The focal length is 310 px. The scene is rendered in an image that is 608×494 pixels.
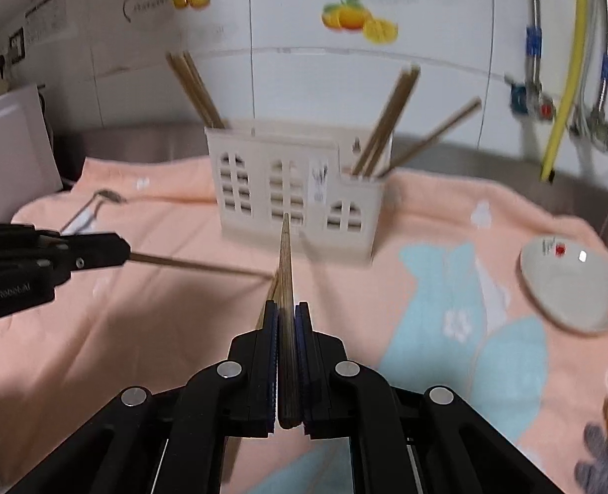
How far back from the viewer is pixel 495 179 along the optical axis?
367 mm

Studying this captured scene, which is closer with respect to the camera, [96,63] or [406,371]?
[406,371]

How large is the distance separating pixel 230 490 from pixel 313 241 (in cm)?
26.0

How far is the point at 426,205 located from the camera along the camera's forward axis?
40.4cm

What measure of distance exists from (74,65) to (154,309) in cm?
53.0

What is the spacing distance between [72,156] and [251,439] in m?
0.648

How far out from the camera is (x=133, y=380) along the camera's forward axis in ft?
0.709

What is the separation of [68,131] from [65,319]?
48.1cm

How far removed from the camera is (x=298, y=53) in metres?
0.353

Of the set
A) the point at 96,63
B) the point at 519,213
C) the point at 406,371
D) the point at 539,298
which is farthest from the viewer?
the point at 96,63

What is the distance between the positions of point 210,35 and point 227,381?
454 millimetres

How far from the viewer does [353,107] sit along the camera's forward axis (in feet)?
1.261

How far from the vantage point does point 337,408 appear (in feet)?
0.230

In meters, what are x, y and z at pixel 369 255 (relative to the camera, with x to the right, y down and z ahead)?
(0.075, 0.010, 0.345)

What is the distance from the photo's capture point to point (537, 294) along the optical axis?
10.97 inches

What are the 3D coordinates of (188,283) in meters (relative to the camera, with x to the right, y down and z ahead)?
(-0.125, 0.041, 0.316)

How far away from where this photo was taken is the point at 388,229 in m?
0.406

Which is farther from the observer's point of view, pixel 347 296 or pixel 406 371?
pixel 347 296

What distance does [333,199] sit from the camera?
0.304 meters

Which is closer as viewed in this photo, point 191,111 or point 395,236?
point 395,236

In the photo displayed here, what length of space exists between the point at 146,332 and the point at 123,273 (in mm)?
101

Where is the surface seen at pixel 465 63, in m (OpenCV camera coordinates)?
(0.218, -0.236, 0.308)

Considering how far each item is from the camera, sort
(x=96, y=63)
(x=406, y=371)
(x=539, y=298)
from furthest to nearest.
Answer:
1. (x=96, y=63)
2. (x=539, y=298)
3. (x=406, y=371)
